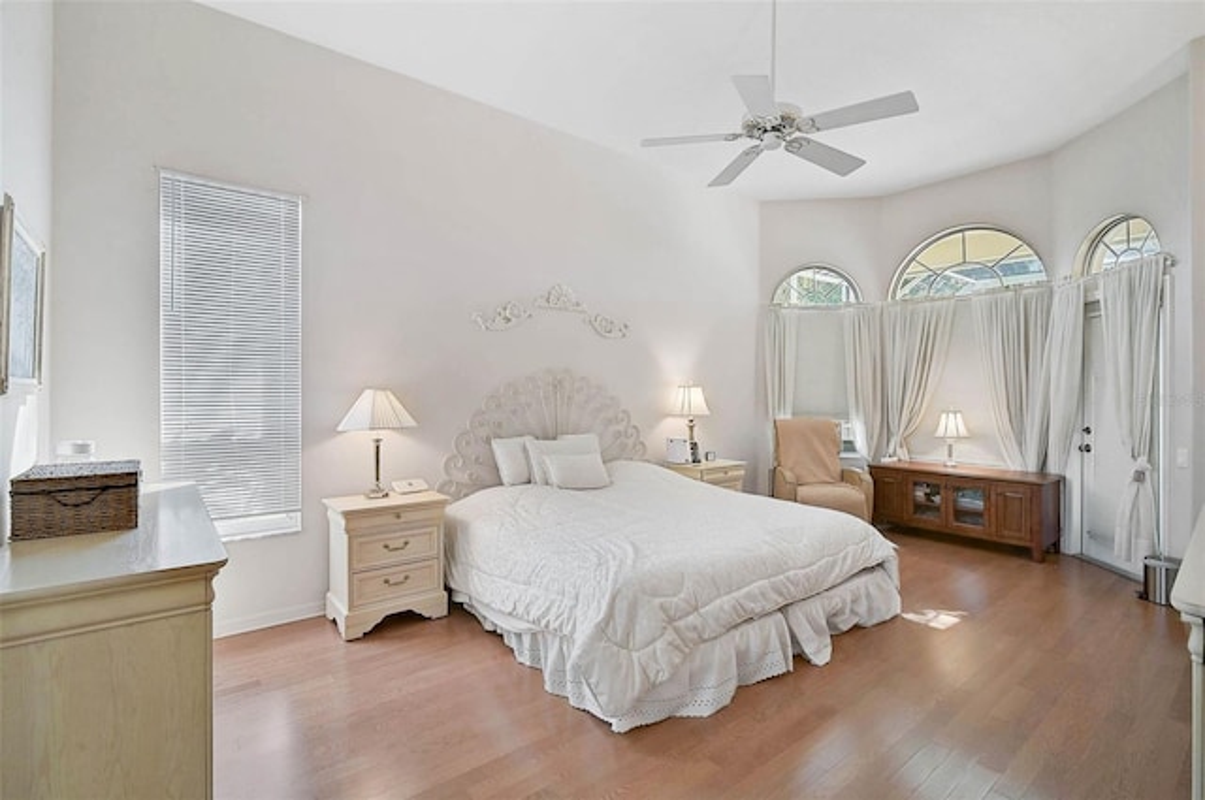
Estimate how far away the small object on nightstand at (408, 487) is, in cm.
366.4
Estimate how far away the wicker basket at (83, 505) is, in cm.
148.2
